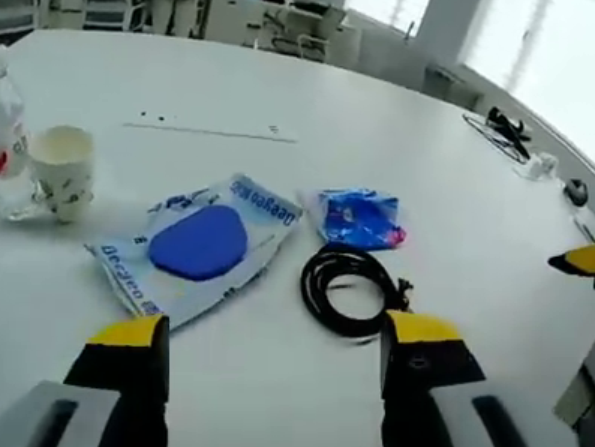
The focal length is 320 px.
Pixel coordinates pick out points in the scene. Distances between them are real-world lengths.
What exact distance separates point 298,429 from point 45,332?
216 millimetres

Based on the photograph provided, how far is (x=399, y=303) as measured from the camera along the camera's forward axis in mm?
322

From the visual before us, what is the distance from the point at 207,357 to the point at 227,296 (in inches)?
2.42

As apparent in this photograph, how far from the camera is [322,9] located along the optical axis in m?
2.827

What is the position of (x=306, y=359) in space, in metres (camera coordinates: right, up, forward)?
(0.009, -0.121, 0.263)

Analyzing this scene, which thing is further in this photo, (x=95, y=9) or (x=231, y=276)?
(x=95, y=9)

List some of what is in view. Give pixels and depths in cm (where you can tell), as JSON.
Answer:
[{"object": "paper cup", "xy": [63, 171], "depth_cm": 21.8}, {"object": "small blue packet", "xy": [360, 219], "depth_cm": 40.8}, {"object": "coiled black cable", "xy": [348, 282]}]

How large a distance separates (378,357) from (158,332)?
9.64 inches

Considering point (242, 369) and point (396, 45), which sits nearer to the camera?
point (242, 369)

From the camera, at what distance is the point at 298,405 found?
229mm

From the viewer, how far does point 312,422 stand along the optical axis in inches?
8.67

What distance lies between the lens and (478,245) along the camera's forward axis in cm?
48.9

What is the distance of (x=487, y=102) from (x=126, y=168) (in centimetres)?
264.3

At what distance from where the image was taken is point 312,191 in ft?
1.462

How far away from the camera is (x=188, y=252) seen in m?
0.289

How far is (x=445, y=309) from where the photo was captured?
356mm

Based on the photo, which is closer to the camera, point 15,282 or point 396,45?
point 15,282

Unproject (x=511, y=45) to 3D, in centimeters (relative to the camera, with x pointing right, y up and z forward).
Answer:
(178.0, 132.8, 180.9)
